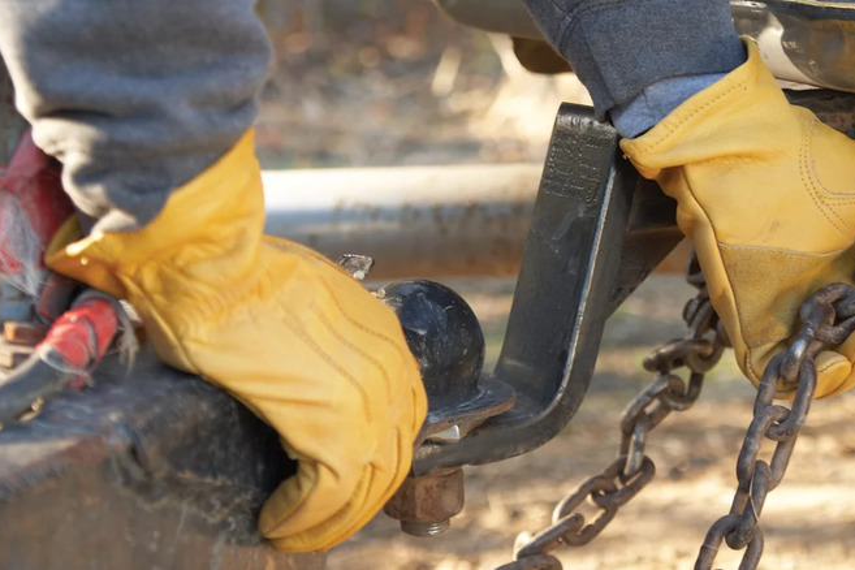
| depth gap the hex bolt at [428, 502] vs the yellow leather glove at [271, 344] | 14 cm |
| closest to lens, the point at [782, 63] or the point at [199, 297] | the point at [199, 297] |
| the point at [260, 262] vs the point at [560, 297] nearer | the point at [260, 262] |
